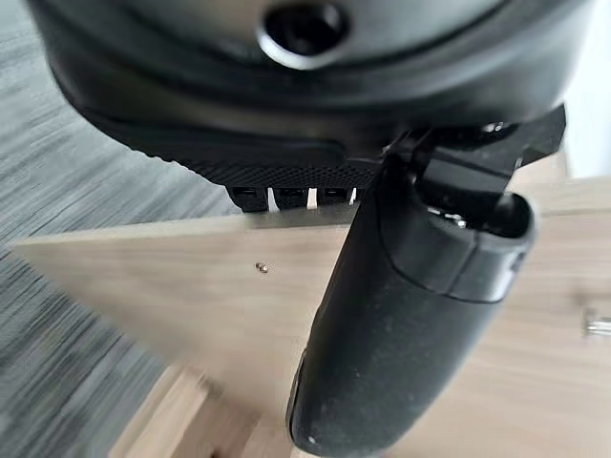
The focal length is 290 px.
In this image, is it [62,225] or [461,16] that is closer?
[461,16]

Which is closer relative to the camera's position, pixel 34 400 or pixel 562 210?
pixel 562 210

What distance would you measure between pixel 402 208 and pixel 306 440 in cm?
7.3

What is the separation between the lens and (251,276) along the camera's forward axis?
0.549 feet

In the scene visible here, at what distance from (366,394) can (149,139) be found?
0.073 m

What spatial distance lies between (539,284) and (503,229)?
0.256ft

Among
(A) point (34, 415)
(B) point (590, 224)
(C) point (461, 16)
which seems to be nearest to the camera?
(C) point (461, 16)

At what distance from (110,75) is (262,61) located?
0.024 m

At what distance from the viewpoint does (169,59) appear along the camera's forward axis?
0.132 ft

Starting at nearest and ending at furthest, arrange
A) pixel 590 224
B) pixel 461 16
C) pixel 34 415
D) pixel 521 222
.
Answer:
pixel 461 16 < pixel 521 222 < pixel 590 224 < pixel 34 415

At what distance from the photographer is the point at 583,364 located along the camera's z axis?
13.8cm

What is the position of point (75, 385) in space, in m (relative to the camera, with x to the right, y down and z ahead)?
(-0.500, 0.297, 0.585)

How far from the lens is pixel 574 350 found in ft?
0.436

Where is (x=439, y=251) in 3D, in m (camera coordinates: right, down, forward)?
(0.021, 0.002, 0.051)

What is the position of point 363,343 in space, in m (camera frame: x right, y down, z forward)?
(0.009, 0.022, 0.062)

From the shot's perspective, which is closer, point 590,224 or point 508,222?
point 508,222

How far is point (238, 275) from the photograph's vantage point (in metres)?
0.173

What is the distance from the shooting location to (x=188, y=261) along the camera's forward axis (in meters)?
0.190

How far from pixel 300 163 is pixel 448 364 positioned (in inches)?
2.04

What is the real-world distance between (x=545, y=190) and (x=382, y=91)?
0.076 m

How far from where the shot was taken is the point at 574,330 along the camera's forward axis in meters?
0.125

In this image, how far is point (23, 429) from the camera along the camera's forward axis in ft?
1.679

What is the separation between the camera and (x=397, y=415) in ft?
0.224
